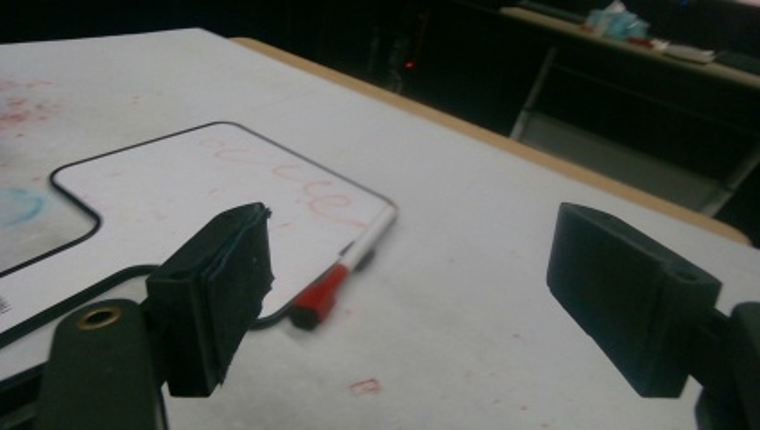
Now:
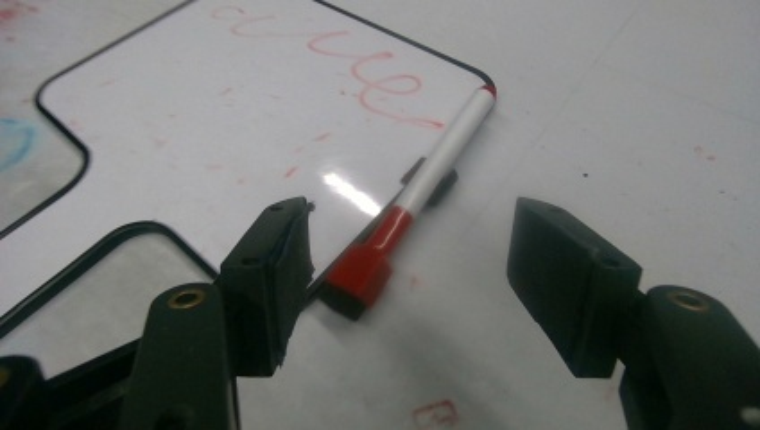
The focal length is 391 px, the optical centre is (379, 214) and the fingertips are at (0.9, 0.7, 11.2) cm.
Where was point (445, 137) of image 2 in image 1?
[367, 230]
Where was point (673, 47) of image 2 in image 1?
[499, 198]
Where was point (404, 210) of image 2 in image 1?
[345, 266]
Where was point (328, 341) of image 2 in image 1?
[291, 345]
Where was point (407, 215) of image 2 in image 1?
[347, 270]
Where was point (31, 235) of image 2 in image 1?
[41, 271]
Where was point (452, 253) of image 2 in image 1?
[373, 297]
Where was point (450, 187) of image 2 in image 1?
[370, 260]
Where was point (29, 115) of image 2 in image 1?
[39, 189]
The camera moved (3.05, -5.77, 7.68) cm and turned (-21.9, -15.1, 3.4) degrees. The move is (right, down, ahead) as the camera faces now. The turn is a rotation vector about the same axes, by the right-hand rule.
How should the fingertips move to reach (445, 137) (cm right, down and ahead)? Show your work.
Same point in image 1: (367, 230)
Lens distortion: small
With the camera's turn undone = (367, 230) rotated by (21.9, 15.1, -3.4) degrees = (472, 70)
Shift in y = 70 − 137 = -67 px
Pixels from centre = 70 − 214 = -144 px
Depth = (focal length × move down − pixels from centre × move ahead) ÷ shift = (391 × (-5.77) − (-144) × 7.68) ÷ (-67) = (-2256.07 − (-1105.92)) ÷ (-67) = -1150.15 ÷ (-67) = 17.2 cm
Right of the camera = (x − centre x) × depth ÷ focal length = (445 − 379) × 17.2 ÷ 391 = 2.9 cm
Down from the camera = (y − centre y) × depth ÷ focal length = (137 − 214) × 17.2 ÷ 391 = -3.4 cm
From the fingertips = (right, down, depth) − fingertips = (2.9, -3.4, 17.2) − (0.9, 0.7, 11.2) = (2.0, -4.1, 6.0) cm
If I closed now, would that point be between the fingertips? no
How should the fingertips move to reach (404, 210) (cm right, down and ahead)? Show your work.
Same point in image 1: (345, 266)
Lens distortion: small
With the camera's turn undone = (345, 266) rotated by (21.9, 15.1, -3.4) degrees = (449, 112)
Shift in y = 112 − 210 = -98 px
Pixels from centre = 112 − 214 = -102 px
Depth = (focal length × move down − pixels from centre × move ahead) ÷ shift = (391 × (-5.77) − (-102) × 7.68) ÷ (-98) = (-2256.07 − (-783.36)) ÷ (-98) = -1472.71 ÷ (-98) = 15.0 cm
Right of the camera = (x − centre x) × depth ÷ focal length = (404 − 379) × 15.0 ÷ 391 = 1.0 cm
Down from the camera = (y − centre y) × depth ÷ focal length = (210 − 214) × 15.0 ÷ 391 = -0.2 cm
From the fingertips = (right, down, depth) − fingertips = (1.0, -0.2, 15.0) − (0.9, 0.7, 11.2) = (0.1, -0.9, 3.8) cm
If I closed now, would that point be between the fingertips? no
